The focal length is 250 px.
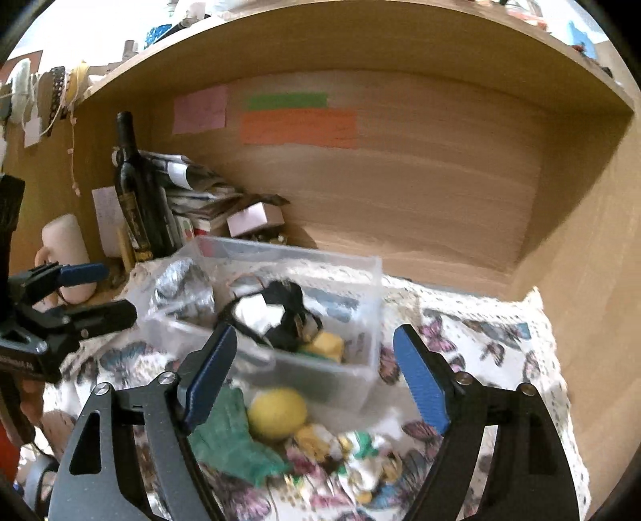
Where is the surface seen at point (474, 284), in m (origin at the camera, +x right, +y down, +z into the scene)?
(0.288, 0.032, 0.380)

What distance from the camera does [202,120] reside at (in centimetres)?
38.6

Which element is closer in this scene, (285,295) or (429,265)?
(285,295)

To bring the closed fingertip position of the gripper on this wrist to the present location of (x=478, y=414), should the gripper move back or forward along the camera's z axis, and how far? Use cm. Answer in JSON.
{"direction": "back", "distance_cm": 7.9}

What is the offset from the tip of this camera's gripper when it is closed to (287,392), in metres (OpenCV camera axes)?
(-0.022, 0.060, 0.043)

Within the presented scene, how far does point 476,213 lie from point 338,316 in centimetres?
27.2

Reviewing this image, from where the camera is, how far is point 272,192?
423mm

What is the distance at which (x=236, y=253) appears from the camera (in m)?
0.342

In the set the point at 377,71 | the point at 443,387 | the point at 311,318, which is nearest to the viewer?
the point at 443,387

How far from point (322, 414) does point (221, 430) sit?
0.094 meters

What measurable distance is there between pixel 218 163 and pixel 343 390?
0.437 m

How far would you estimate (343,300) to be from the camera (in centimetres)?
33.5

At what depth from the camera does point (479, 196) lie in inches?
12.32

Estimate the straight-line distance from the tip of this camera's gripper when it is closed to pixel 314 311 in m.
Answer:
0.186

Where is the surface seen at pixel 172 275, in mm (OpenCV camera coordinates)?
(-144, 9, 223)

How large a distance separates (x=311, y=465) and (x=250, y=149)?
45.1 centimetres

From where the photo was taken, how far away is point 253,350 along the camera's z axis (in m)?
0.175

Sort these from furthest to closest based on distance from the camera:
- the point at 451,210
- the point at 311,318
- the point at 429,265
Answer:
the point at 429,265, the point at 451,210, the point at 311,318

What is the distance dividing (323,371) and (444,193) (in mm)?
317

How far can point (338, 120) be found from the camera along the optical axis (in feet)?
1.087

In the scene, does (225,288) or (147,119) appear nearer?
(225,288)

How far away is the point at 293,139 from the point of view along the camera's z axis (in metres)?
0.367

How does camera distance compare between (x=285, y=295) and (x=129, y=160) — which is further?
(x=129, y=160)

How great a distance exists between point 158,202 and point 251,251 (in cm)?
18.0

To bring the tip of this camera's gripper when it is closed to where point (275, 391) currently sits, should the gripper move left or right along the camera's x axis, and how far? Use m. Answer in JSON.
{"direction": "left", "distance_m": 0.031}

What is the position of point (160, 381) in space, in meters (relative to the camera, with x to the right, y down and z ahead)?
(-0.053, 0.039, 0.066)

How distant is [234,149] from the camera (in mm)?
401
